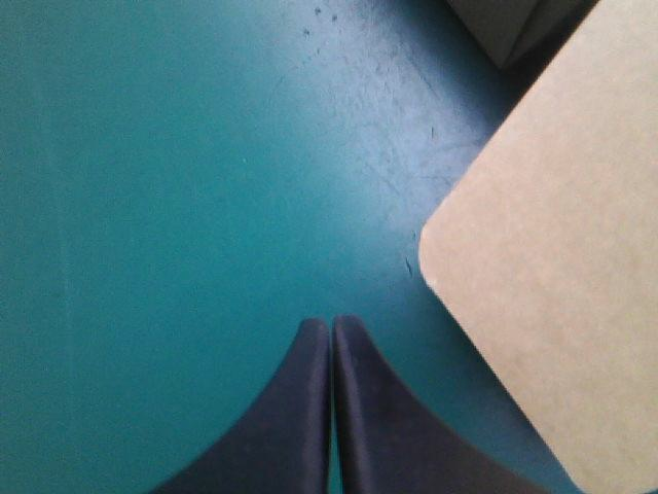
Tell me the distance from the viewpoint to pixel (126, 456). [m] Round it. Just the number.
0.26
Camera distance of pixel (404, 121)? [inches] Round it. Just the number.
10
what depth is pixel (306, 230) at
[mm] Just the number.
262
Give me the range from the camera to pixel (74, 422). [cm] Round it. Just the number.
27
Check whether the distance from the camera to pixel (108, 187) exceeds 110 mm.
yes
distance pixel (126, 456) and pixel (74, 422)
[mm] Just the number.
35
